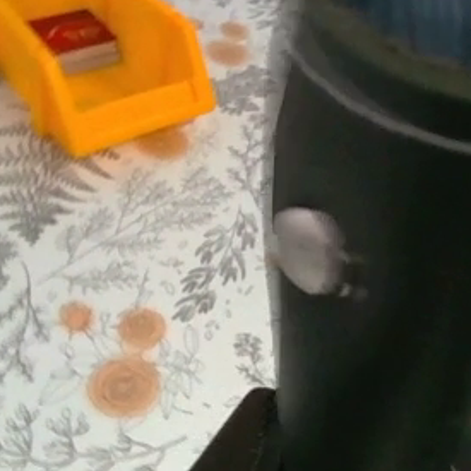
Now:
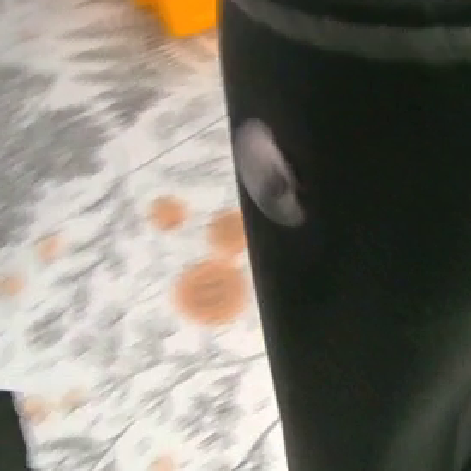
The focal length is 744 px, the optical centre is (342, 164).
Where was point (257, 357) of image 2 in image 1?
[176, 442]
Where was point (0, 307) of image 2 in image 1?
out of view
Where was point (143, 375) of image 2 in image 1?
out of view
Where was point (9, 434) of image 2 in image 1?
on the gripper
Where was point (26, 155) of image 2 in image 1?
out of view
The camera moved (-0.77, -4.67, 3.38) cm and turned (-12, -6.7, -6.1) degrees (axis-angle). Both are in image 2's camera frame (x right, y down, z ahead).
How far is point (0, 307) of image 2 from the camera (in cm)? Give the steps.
Match in image 1: out of view, so can't triangulate
Depth by eye ≈ 37.9 cm
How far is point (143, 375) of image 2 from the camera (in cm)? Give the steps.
Match in image 1: out of view, so can't triangulate
Depth by eye ≈ 37.5 cm
